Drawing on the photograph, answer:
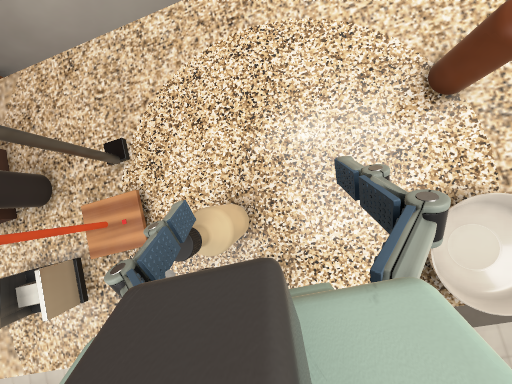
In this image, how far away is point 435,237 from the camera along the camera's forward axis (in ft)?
0.288

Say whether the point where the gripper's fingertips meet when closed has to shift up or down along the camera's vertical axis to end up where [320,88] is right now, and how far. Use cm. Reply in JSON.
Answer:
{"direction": "up", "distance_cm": 20.3}

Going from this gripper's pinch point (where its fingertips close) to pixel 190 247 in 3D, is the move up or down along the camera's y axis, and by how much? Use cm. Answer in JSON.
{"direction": "down", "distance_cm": 5.5}

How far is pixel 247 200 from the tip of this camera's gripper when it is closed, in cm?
20.7

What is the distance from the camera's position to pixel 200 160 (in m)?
0.395

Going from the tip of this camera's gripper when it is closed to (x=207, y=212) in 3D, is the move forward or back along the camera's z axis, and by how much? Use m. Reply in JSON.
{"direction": "forward", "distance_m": 0.077}

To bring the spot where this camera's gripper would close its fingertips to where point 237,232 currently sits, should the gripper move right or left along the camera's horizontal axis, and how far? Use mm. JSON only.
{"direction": "left", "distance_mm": 31}

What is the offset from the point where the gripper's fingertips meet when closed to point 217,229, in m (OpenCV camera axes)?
(-0.052, 0.048, 0.064)

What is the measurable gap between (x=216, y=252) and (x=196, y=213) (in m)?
0.060

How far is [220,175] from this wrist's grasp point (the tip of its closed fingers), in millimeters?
231

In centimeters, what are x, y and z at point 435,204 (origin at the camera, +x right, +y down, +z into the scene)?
(7.9, 0.5, 8.1)

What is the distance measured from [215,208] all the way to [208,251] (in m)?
0.057

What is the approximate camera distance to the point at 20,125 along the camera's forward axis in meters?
0.469

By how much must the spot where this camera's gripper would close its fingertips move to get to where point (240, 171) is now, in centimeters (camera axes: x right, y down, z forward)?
(-3.5, -4.2, 20.9)

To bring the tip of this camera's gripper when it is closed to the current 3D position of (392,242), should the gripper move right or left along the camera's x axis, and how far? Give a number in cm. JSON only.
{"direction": "right", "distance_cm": 5.0}

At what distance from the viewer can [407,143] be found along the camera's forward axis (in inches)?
13.31

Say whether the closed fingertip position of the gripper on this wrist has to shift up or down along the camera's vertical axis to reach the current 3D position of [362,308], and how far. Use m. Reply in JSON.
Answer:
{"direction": "down", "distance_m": 0.026}

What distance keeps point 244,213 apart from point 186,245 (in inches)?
6.92

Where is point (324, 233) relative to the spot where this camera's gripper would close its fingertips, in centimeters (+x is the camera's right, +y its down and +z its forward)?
(12.7, 8.0, 18.1)

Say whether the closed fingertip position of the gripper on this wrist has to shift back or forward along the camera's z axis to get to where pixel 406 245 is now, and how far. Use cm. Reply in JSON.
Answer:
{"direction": "back", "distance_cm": 10.1}
